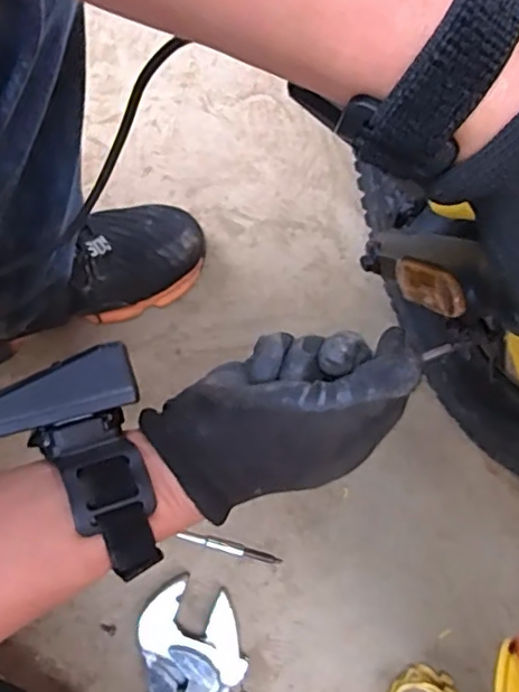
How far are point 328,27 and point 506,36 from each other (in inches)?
1.86

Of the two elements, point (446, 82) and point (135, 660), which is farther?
point (135, 660)

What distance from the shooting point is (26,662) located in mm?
556

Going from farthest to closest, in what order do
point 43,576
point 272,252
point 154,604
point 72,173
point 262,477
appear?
point 272,252, point 154,604, point 72,173, point 262,477, point 43,576

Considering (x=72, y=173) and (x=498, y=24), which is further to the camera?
(x=72, y=173)

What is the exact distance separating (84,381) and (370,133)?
0.571 feet

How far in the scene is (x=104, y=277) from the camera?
0.567 metres

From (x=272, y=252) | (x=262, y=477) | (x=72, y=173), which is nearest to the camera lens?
(x=262, y=477)

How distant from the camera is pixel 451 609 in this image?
1.864 ft

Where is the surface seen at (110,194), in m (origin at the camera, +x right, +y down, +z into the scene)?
(-0.155, -0.157, 0.667)

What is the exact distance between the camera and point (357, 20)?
0.538 feet

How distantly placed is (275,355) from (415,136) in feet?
0.551

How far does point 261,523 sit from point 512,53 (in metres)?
0.486

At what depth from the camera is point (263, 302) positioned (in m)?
0.640

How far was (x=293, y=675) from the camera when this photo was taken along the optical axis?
55.8cm

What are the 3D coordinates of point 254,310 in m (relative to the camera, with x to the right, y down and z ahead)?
(-0.005, -0.035, 0.638)

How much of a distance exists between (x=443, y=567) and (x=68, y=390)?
0.420 meters

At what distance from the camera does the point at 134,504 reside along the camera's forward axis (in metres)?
0.275

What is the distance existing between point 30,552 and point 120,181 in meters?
0.484

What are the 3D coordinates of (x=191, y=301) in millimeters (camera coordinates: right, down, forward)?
(-68, -44, 642)

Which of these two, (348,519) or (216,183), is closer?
(348,519)

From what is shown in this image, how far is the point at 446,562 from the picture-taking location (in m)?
0.580

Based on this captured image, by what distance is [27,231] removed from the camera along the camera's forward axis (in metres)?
0.403
